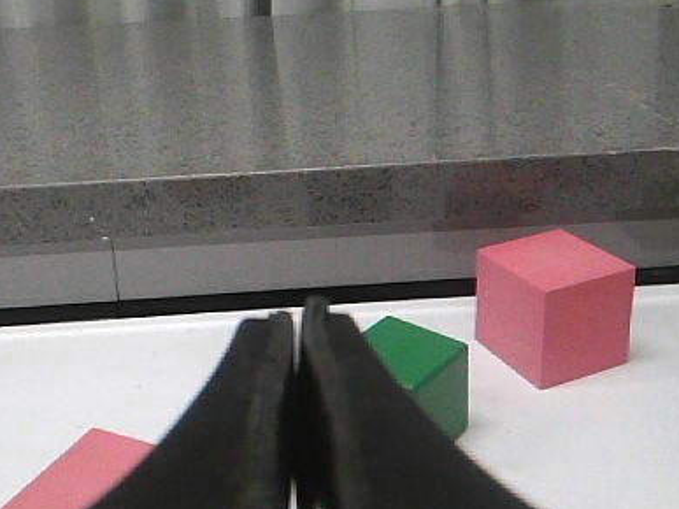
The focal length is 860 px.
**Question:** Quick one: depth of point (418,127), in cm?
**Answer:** 60.3

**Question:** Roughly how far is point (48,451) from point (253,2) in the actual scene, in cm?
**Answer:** 81.1

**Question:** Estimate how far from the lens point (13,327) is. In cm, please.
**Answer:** 56.1

